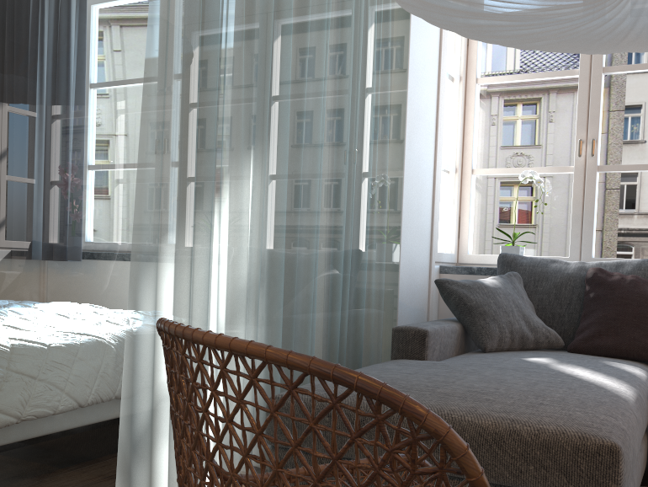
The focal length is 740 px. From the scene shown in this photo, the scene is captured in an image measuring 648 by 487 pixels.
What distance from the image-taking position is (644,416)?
2.40 meters

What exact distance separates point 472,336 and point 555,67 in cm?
6066

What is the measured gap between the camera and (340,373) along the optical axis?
601 mm

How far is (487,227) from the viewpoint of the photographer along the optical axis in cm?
6254

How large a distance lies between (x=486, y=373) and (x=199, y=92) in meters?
1.31

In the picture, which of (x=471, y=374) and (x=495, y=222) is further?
(x=495, y=222)

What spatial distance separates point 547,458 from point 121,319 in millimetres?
1105

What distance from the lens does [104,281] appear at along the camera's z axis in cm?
181

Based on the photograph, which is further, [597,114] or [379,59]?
[597,114]

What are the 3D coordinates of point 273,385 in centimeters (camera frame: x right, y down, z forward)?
(-5, 13, 67)

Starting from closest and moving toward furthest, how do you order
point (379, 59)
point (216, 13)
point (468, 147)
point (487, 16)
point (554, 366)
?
point (487, 16)
point (216, 13)
point (554, 366)
point (379, 59)
point (468, 147)

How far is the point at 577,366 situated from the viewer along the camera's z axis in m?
2.85

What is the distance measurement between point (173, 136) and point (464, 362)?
1.44 meters

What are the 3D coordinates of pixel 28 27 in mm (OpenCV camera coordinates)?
(-632, -460, 1600)

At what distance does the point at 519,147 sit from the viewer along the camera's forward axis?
61.3 meters

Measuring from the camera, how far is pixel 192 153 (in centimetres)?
213

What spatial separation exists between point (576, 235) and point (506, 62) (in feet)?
200

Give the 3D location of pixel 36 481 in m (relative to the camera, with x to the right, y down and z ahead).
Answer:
(-0.65, 0.53, 1.62)

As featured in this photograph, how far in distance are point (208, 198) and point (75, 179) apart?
1.75 ft

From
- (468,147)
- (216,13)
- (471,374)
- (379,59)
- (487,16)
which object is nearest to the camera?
(487,16)

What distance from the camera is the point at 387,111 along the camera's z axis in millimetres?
3439

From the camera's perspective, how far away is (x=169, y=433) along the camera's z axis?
6.71ft

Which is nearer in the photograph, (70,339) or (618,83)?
(70,339)
